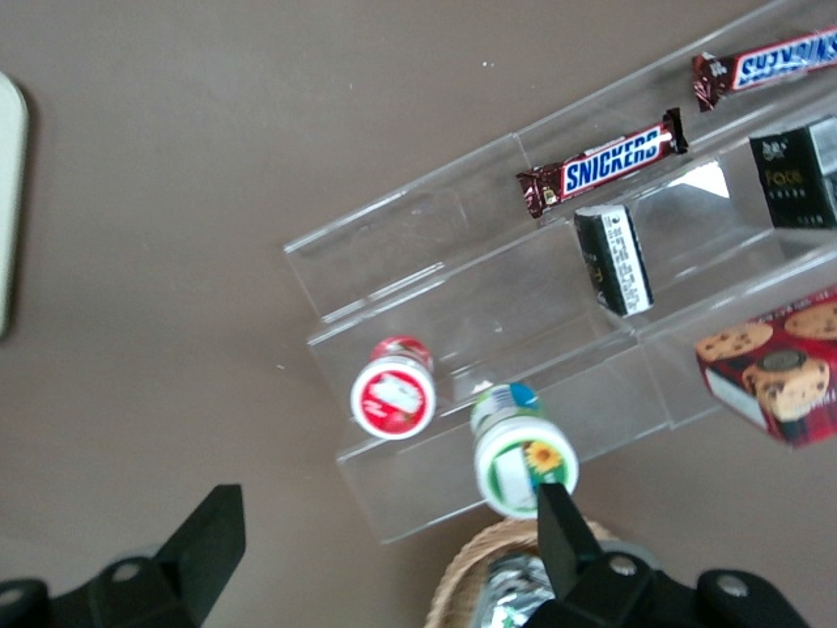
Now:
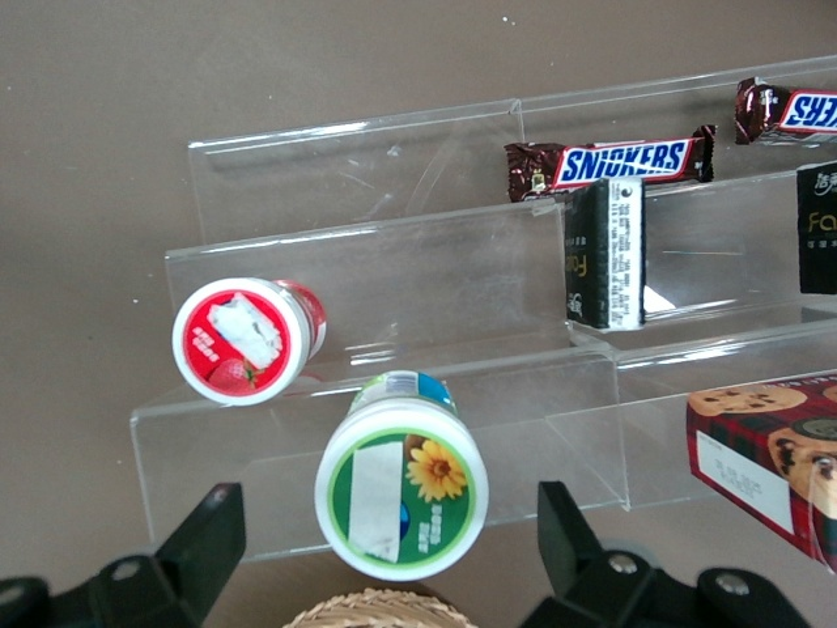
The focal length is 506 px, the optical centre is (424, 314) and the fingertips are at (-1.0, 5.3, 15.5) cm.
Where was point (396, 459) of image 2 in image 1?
[518, 457]
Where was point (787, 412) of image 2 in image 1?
[757, 350]
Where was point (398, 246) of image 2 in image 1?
[463, 288]
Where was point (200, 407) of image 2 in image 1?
[380, 443]
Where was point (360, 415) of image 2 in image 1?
[489, 437]
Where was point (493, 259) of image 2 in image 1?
[533, 275]
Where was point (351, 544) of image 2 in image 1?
[507, 505]
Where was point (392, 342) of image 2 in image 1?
[479, 354]
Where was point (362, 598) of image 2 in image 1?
[505, 524]
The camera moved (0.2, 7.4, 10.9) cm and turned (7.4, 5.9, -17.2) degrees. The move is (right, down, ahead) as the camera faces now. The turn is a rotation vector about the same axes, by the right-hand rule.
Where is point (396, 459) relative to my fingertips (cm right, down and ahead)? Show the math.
Same point in image 1: (518, 457)
Lens distortion: small
Corrected for the turn = (518, 457) rotated by (-7.4, -5.9, 17.2) degrees = (411, 543)
Disparity in y = 543 - 459 = 84 px
Pixels from centre = 543 - 314 = 229 px
Depth = (focal length * move down - pixels from centre * move ahead) / disparity = (506 * 7.4 - 229 * 10.9) / 84 = (3744.4 - 2496.1) / 84 = 1248.3 / 84 = 14.9 cm
Right of the camera = (x - centre x) * depth / focal length = (396 - 424) * 14.9 / 506 = -0.8 cm
Down from the camera = (y - centre y) * depth / focal length = (459 - 314) * 14.9 / 506 = 4.3 cm
Offset = (right, down, depth) - fingertips = (-0.8, 4.3, 14.9) - (-1.0, 5.3, 15.5) = (0.2, -1.0, -0.6) cm
Between the fingers? maybe
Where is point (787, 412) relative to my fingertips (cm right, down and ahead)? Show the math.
Same point in image 1: (757, 350)
Lens distortion: small
Corrected for the turn = (757, 350) rotated by (-7.4, -5.9, 17.2) degrees = (662, 499)
Disparity in x = 662 - 787 = -125 px
Pixels from centre = 662 - 424 = 238 px
Depth = (focal length * move right - pixels from centre * move ahead) / disparity = (506 * 0.2 - 238 * 10.9) / (-125) = (101.2 - 2594.2) / (-125) = -2493 / (-125) = 19.9 cm
Right of the camera ≈ 14.5 cm
Down from the camera ≈ 3.9 cm
Offset = (right, down, depth) - fingertips = (14.5, 3.9, 19.9) - (-1.0, 5.3, 15.5) = (15.5, -1.4, 4.4) cm
Between the fingers? no
